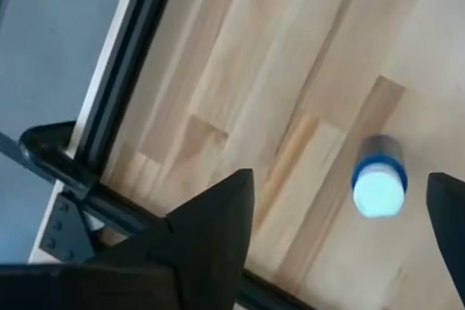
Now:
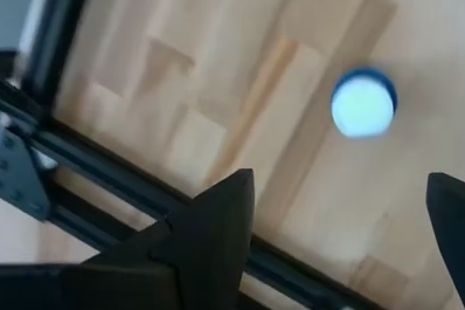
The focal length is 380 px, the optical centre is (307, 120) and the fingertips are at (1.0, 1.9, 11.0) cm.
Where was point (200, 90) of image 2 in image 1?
[232, 160]
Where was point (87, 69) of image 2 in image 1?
[133, 141]
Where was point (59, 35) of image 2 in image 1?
[111, 112]
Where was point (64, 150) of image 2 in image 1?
[110, 212]
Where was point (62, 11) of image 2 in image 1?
[116, 93]
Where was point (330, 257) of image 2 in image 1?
out of view
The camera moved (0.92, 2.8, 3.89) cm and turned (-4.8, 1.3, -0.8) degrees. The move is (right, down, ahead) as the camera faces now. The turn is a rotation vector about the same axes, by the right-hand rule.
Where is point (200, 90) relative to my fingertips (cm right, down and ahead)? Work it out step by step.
In image 1: (232, 160)
Lens distortion: small
Corrected for the turn = (232, 160) rotated by (4.8, -1.3, 0.8) degrees = (223, 127)
Parallax in y = 127 - 90 = 37 px
Pixels from centre = 127 - 120 = 7 px
Depth = (focal length * move down - pixels from centre * move ahead) / parallax = (380 * 2.8 - 7 * 3.89) / 37 = (1064 - 27.23) / 37 = 1036.77 / 37 = 28.0 cm
Right of the camera = (x - centre x) * depth / focal length = (200 - 307) * 28.0 / 380 = -7.9 cm
Down from the camera = (y - centre y) * depth / focal length = (90 - 120) * 28.0 / 380 = -2.2 cm
From the fingertips = (right, down, depth) - fingertips = (-7.9, -2.2, 28.0) - (1.0, 1.9, 11.0) = (-8.9, -4.1, 17.0) cm
Would closing now pinch that exact spot? no
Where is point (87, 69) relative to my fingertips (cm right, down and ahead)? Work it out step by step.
In image 1: (133, 141)
Lens distortion: small
Corrected for the turn = (133, 141) rotated by (4.8, -1.3, 0.8) degrees = (123, 107)
Parallax in y = 107 - 69 = 38 px
Pixels from centre = 107 - 120 = -13 px
Depth = (focal length * move down - pixels from centre * move ahead) / parallax = (380 * 2.8 - (-13) * 3.89) / 38 = (1064 - (-50.57)) / 38 = 1114.57 / 38 = 29.3 cm
Right of the camera ~ -17.2 cm
Down from the camera ~ -4.0 cm
From the fingertips = (right, down, depth) - fingertips = (-17.2, -4.0, 29.3) - (1.0, 1.9, 11.0) = (-18.2, -5.9, 18.3) cm
Would closing now pinch that exact spot? no
